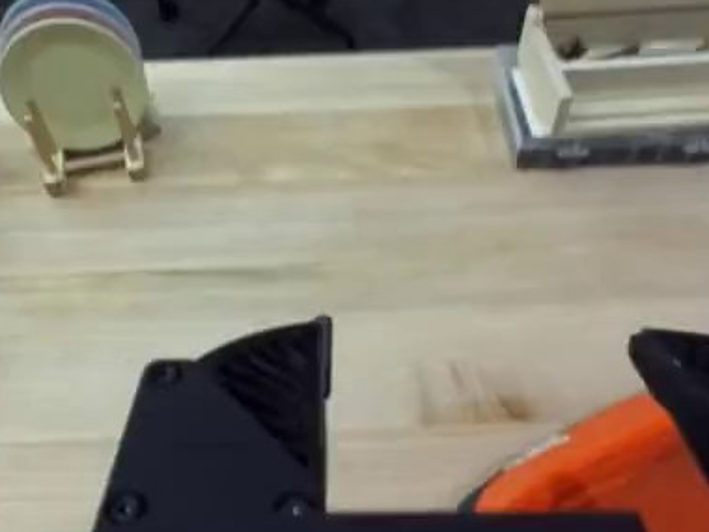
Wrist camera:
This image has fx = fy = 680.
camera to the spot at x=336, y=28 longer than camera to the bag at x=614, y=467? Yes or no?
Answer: yes
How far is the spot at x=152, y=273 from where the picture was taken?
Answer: I'd estimate 49.5 centimeters.
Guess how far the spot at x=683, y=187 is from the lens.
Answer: Approximately 53.5 centimeters.
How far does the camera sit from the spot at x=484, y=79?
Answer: I'd estimate 61.1 centimeters.
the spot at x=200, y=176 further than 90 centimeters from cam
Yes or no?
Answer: no
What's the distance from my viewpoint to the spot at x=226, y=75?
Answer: The depth is 62.1 centimeters.
